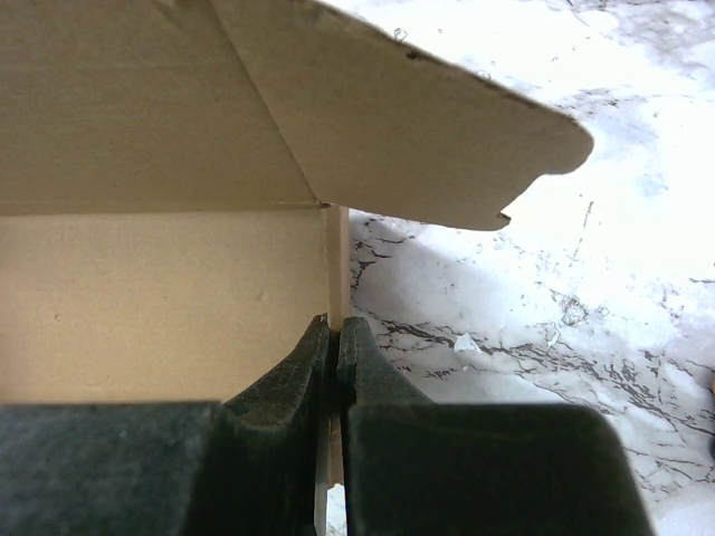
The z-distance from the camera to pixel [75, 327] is seven inches.
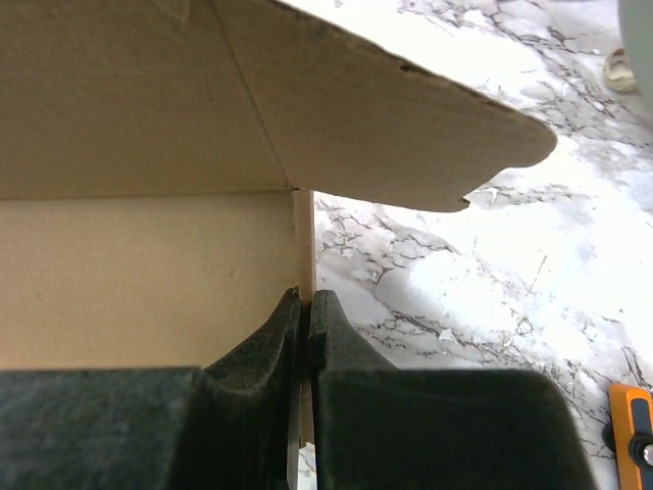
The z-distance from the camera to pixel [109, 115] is four inches.
